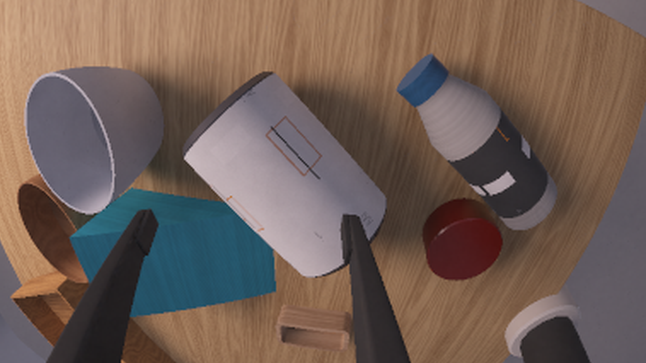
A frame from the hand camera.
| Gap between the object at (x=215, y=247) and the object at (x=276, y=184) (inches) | 1 |
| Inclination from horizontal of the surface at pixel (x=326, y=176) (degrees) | 52 |
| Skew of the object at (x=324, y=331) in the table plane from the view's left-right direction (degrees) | 1 |
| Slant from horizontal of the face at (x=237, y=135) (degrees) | 22 |
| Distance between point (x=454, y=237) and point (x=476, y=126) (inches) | 3 |
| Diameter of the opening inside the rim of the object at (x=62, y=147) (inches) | 4 |
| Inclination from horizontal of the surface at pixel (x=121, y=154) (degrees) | 89 |
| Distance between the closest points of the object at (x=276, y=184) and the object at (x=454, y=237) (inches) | 2 |
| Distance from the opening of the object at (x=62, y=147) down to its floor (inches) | 3 |
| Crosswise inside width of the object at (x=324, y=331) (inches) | 1 |
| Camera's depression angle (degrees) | 62 |
